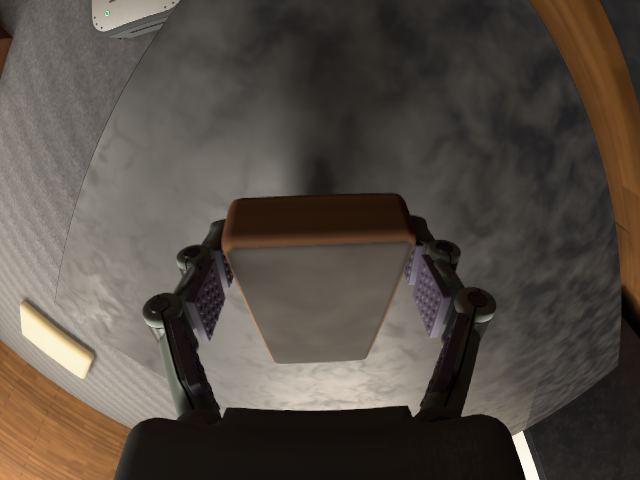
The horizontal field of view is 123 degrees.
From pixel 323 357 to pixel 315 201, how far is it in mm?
142

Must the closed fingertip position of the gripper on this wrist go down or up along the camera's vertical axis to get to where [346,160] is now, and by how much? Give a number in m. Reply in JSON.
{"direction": "up", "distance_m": 0.066}

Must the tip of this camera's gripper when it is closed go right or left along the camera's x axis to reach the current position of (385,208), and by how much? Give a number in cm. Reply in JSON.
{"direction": "right", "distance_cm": 2.8}

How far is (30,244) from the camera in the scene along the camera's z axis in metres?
1.37

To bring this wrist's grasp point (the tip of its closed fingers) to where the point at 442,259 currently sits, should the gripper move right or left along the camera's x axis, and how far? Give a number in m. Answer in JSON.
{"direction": "right", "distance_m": 0.049}

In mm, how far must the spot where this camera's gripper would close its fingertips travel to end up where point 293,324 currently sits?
54

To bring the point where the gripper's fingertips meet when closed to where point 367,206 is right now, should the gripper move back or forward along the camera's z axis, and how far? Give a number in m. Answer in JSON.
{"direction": "back", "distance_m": 0.018}

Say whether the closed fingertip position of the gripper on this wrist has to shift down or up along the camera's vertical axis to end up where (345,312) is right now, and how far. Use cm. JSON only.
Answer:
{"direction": "down", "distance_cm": 3.5}

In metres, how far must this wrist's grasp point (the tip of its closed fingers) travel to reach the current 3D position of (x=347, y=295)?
0.03

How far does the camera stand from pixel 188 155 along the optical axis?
8.66 inches

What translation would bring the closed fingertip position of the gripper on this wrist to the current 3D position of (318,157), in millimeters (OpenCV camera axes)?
(0, -68, 84)

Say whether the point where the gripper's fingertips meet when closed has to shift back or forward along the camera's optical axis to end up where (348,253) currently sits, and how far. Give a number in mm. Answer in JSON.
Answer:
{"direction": "back", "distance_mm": 24}

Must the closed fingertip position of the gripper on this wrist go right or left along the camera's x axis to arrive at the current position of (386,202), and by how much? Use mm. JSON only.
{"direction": "right", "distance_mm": 29}

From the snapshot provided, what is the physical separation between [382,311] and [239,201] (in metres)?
0.10

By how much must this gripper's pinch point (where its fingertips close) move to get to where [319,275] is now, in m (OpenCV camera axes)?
(0.001, 0.011, -0.013)

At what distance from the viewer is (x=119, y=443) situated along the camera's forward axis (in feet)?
8.93

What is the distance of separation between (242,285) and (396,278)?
7.1cm

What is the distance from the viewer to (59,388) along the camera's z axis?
2554 mm

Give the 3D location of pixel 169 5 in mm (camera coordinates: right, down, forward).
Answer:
(-460, -717, 628)

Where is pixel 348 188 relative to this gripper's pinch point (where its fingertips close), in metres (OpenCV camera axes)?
(0.024, -0.046, 0.098)
